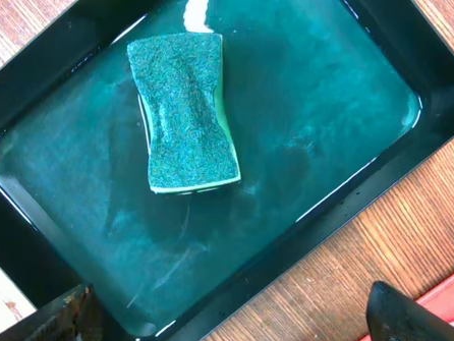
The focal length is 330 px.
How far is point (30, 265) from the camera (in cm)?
21.1
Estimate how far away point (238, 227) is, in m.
0.223
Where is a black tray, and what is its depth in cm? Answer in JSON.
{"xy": [13, 234], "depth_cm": 21.6}
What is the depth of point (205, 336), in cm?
20.9
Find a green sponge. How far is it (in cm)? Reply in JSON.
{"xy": [176, 60], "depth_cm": 18.9}
